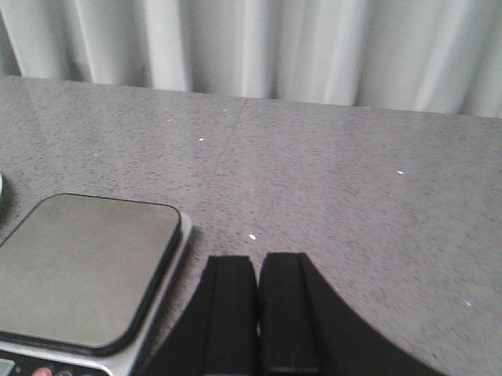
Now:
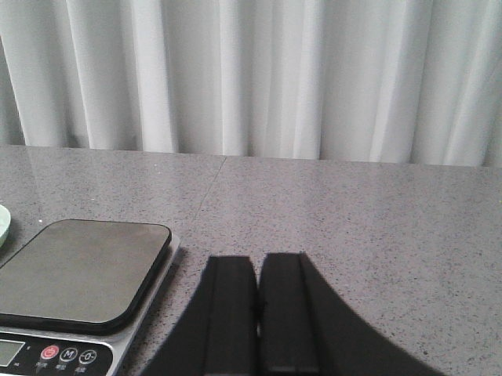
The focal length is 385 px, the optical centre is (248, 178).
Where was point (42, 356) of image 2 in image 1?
out of view
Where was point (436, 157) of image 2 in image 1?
[492, 106]
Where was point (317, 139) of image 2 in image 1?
[353, 81]
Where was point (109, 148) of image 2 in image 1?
[114, 83]
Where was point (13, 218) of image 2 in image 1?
[7, 178]
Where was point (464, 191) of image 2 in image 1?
out of view
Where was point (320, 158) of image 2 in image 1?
[356, 104]
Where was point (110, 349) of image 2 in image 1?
[109, 375]
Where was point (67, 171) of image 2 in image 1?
[67, 115]
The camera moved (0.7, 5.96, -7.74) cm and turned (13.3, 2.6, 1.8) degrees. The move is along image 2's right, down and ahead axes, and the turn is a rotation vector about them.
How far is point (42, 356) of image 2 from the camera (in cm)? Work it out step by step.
Match in image 1: out of view, so can't triangulate
Depth: about 28.1 cm
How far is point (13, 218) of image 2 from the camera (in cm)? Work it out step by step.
Match in image 1: (7, 178)
Lens distortion: small
With the camera's turn undone = (7, 178) rotated by (-13.3, -2.6, -1.8) degrees = (-24, 279)
Shift in y = 279 - 218 = 61 px
Pixels from centre = 279 - 178 = 101 px
Depth = (focal length * move down - pixels from centre * move ahead) / shift = (385 * 5.96 - 101 * (-7.74)) / 61 = (2294.6 - (-781.74)) / 61 = 3076.34 / 61 = 50.4 cm
